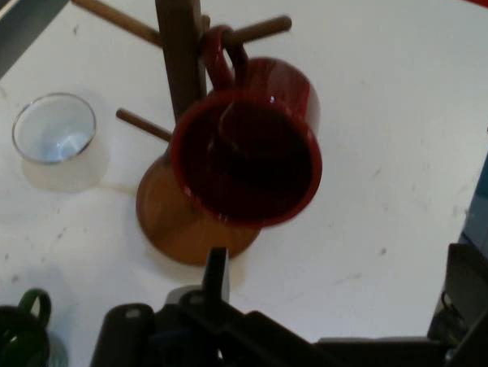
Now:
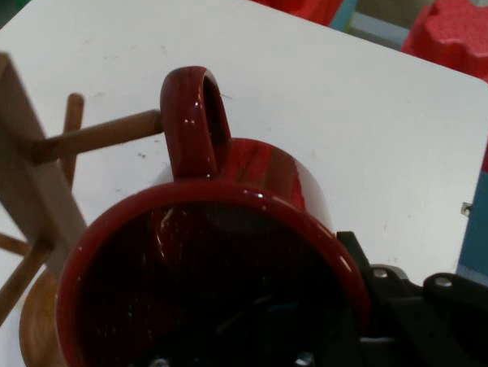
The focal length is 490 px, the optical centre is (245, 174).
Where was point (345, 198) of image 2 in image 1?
[388, 118]
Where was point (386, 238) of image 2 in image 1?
[421, 149]
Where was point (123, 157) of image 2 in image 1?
hidden
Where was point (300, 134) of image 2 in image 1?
[351, 64]
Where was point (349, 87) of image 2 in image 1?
[395, 23]
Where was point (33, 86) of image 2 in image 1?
hidden
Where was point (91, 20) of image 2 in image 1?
out of view
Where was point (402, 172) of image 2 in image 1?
[438, 97]
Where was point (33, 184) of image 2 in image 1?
[195, 72]
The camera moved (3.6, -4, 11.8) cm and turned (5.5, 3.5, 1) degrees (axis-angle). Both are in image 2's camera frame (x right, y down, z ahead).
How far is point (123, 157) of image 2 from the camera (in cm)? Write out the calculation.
Same point in image 1: hidden, so can't triangulate
Estimated depth ≈ 53.4 cm
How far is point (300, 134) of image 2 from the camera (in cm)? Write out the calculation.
Same point in image 1: (351, 64)
Lens distortion: small
With the camera's turn undone = (351, 64) rotated by (-5.5, -3.5, -1) degrees = (317, 112)
Parallax in y = 112 − 134 = -22 px
Pixels from centre = 112 − 174 = -62 px
Depth = (focal length × move down − pixels from centre × move ahead) / parallax = (490 × (-4) − (-62) × 11.8) / (-22) = (-1960 − (-731.6)) / (-22) = -1228.4 / (-22) = 55.8 cm
